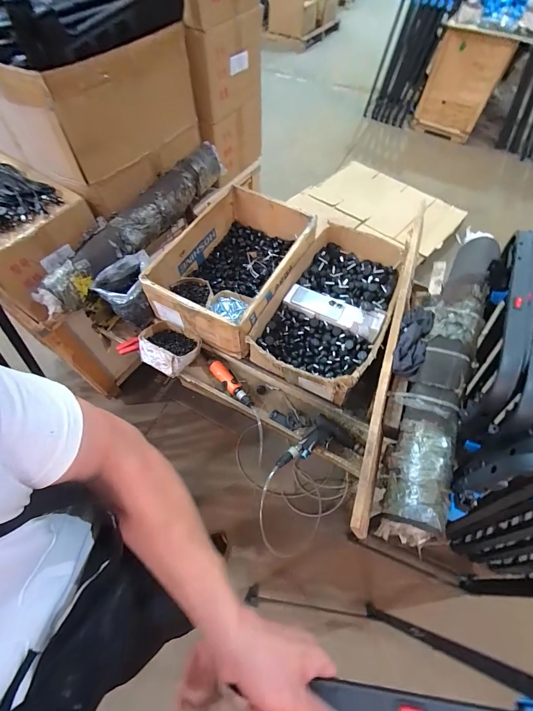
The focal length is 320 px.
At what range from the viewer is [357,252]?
1.15 metres

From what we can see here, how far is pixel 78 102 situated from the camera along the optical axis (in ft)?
2.77

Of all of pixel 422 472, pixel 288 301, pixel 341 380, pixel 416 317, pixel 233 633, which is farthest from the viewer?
pixel 288 301

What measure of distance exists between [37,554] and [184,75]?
51.81 inches

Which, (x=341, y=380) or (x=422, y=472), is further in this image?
(x=341, y=380)

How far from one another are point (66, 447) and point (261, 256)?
1.01 m

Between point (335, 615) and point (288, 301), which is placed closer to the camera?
point (288, 301)

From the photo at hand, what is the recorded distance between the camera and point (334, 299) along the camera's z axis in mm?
1020

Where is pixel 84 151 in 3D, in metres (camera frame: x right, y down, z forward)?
(-0.531, -0.595, 0.925)

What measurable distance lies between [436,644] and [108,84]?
5.507 ft

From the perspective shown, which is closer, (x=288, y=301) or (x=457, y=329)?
(x=457, y=329)

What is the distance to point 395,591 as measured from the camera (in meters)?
1.24

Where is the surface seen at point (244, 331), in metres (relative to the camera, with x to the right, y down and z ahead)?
(-0.059, -0.067, 0.866)

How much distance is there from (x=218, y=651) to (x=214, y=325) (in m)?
0.69

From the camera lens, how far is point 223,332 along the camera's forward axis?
897 millimetres

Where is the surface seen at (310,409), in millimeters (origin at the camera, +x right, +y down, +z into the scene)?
(135, 164, 964)

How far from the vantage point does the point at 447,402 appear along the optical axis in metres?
0.72

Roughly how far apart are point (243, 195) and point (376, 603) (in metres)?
1.62

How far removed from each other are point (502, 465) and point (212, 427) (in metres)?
1.25

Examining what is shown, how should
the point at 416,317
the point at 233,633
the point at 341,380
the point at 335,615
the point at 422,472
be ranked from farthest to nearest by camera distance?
the point at 335,615 > the point at 416,317 > the point at 341,380 > the point at 422,472 > the point at 233,633

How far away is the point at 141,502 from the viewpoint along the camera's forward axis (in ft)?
1.14

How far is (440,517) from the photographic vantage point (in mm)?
620

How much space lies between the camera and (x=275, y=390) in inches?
38.72
